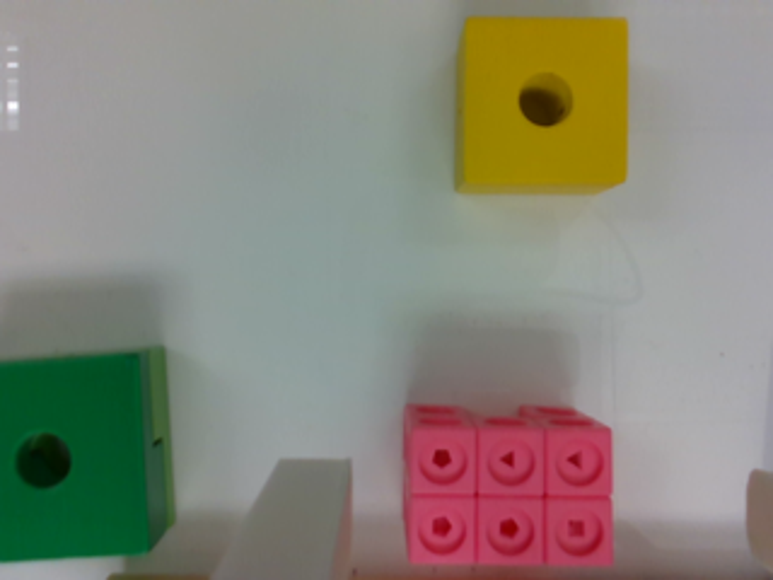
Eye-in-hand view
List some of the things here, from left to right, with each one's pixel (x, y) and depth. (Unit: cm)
- green cube: [85, 443]; 22.1 cm
- pink block: [438, 530]; 21.9 cm
- pink block: [438, 441]; 21.7 cm
- pink block: [510, 530]; 21.8 cm
- pink block: [510, 450]; 21.7 cm
- pink block: [525, 412]; 24.3 cm
- yellow cube: [544, 102]; 24.0 cm
- pink block: [578, 530]; 22.0 cm
- pink block: [578, 450]; 21.7 cm

